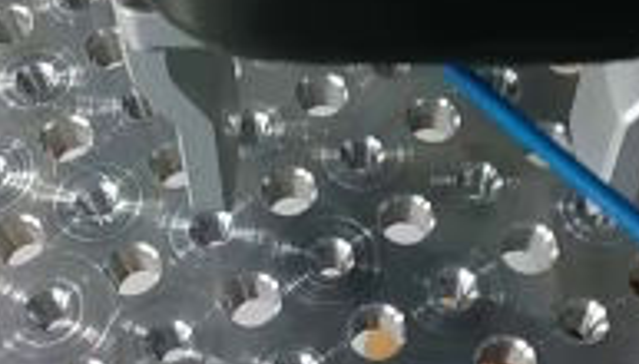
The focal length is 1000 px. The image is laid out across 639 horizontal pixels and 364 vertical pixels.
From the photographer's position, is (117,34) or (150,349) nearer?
(150,349)

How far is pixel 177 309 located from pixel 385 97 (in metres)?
0.052

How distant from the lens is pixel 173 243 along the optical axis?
0.541ft

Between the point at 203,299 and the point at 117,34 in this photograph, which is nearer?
the point at 203,299

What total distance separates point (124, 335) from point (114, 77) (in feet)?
0.160

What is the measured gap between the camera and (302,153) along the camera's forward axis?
172mm

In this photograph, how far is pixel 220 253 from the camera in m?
0.164

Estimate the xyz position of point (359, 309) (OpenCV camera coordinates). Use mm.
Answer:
(6, 20, 159)

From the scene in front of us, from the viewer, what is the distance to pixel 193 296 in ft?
0.527

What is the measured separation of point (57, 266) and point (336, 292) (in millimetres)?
45

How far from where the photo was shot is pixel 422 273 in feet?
0.528

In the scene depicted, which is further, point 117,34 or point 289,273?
point 117,34

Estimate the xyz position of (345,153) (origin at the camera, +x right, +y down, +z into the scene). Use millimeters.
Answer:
(5, -5, 172)

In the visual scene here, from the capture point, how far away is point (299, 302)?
0.160m

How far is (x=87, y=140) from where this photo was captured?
0.577 feet

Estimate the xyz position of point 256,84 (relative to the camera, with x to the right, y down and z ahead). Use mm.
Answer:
(-11, -17, 179)

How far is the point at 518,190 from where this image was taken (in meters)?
0.168

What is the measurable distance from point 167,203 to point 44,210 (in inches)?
0.80

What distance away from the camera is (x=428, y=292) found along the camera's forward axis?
0.523 feet

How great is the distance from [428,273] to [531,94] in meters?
0.040
